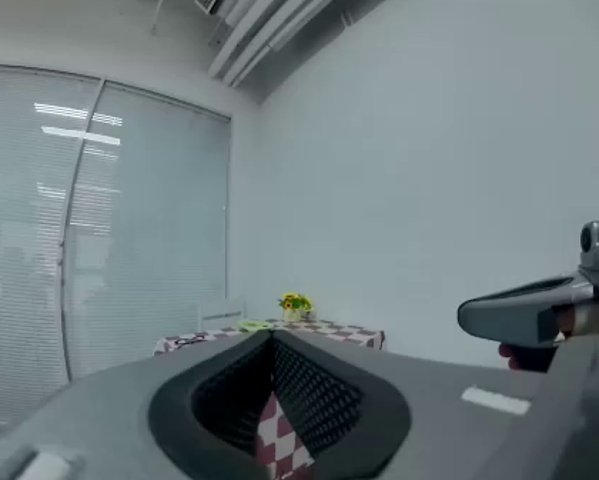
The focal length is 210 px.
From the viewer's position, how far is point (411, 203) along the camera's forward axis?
0.89 meters

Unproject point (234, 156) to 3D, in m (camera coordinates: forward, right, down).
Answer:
(1.628, -0.522, -0.686)

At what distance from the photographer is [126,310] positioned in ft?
3.31

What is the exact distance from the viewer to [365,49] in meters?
1.04

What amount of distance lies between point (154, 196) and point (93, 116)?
71.2cm

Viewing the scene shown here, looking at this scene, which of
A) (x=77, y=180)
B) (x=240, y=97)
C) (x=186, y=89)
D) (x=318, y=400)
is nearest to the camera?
(x=318, y=400)

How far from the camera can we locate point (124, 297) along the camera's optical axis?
1013 mm

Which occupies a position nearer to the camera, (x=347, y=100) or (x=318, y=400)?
(x=318, y=400)

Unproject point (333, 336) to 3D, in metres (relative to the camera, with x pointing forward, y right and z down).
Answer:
(0.902, 0.151, 0.417)

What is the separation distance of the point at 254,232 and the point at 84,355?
4.715 feet

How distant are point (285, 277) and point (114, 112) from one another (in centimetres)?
164.4

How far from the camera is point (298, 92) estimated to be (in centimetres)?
145.9

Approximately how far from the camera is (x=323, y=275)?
1203 millimetres

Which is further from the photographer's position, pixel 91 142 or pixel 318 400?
pixel 91 142

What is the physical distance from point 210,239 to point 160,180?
53.6cm

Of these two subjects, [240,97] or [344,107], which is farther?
[240,97]

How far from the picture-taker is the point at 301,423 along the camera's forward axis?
0.07 meters

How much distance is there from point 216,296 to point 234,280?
177mm

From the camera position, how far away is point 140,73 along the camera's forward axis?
1085mm

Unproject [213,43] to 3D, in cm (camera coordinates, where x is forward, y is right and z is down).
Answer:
(152.3, -78.7, -192.4)

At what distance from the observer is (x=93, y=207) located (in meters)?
0.92

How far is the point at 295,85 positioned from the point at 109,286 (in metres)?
1.95

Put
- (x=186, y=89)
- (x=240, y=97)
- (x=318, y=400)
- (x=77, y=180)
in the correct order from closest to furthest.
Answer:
(x=318, y=400) < (x=77, y=180) < (x=186, y=89) < (x=240, y=97)
